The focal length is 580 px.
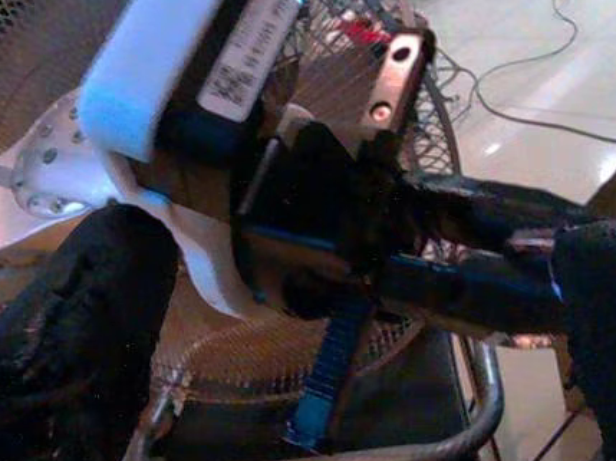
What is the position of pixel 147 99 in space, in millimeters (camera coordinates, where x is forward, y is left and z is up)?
(88, 25, 20)

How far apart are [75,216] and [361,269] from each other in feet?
0.276

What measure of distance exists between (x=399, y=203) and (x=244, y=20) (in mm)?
66

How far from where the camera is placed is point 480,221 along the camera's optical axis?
5.34 inches

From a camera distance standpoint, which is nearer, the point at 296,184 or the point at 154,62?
the point at 154,62

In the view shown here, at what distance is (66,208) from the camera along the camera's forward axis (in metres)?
0.168

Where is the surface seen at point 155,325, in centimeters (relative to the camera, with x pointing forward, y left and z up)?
(8.9, 2.3, -1.4)

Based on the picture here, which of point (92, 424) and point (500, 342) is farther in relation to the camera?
point (500, 342)

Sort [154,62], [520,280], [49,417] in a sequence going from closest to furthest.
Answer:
[49,417]
[154,62]
[520,280]

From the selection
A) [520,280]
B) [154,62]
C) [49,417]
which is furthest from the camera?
[520,280]

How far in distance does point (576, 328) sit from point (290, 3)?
0.072m

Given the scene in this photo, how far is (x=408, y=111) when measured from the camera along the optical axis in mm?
151

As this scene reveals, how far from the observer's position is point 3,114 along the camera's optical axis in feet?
1.176

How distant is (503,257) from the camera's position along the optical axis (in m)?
0.130

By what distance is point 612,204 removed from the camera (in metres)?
0.947

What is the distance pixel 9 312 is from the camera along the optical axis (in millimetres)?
69

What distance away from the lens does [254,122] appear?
0.316 feet

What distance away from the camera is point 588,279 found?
87 mm

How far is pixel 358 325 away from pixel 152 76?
0.284 ft

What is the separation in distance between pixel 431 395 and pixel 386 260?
54.0 centimetres

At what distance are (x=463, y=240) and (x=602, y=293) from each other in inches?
2.26

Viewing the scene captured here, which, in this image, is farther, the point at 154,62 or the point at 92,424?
the point at 154,62

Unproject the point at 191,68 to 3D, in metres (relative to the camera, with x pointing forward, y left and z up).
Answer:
(0.091, 0.019, 0.026)
